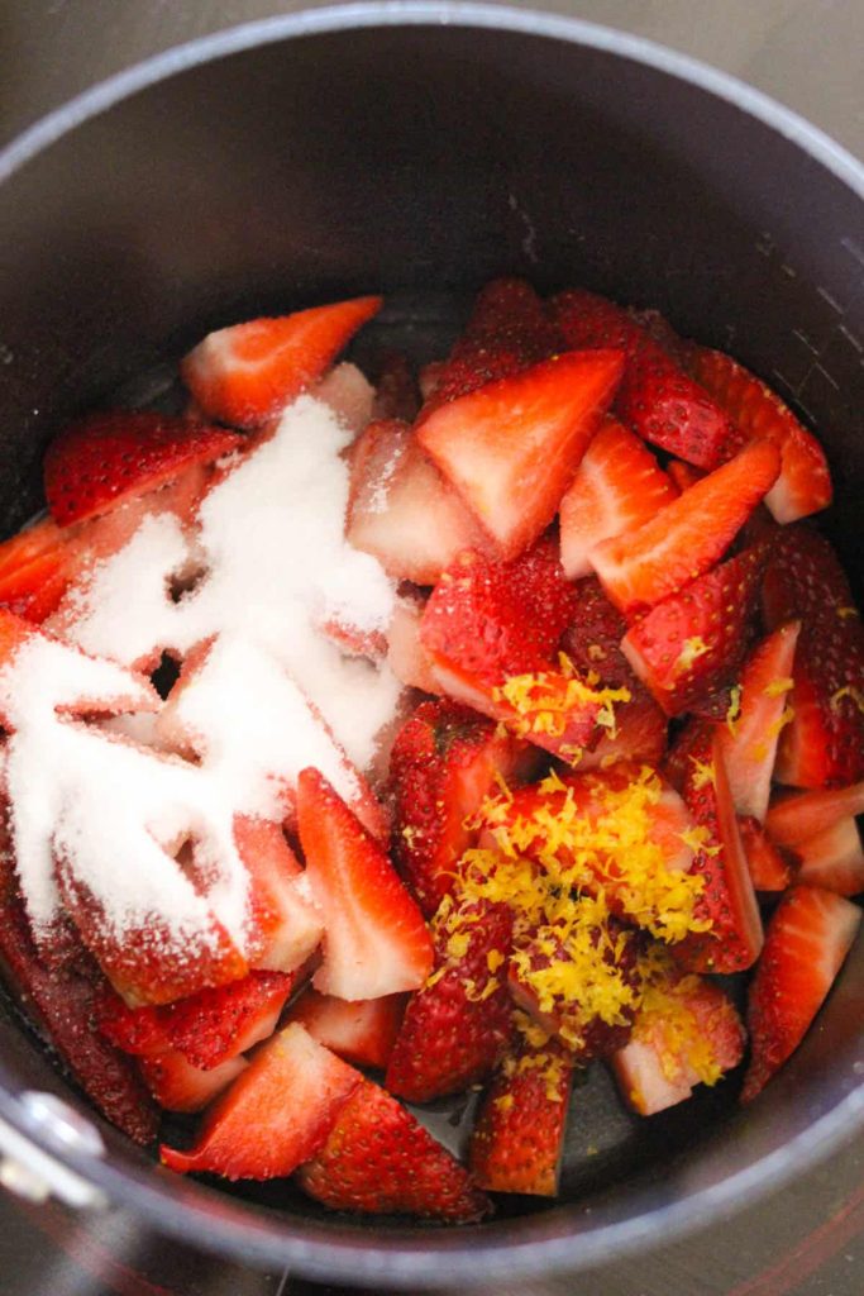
From the strawberry slice with white core at (357,903) to the strawberry at (717,870) it is five centimetres.
Measured point to point, pixel (300,535) and pixel (714,813) are eight centimetres apart.
From the viewpoint of this photo, the strawberry at (717,870) is twenty-eight centimetres away.
The image puts the strawberry slice with white core at (357,903) at a depth of twenty-eight centimetres.
In this image, the depth of pixel (49,0) is roughly thirty centimetres.
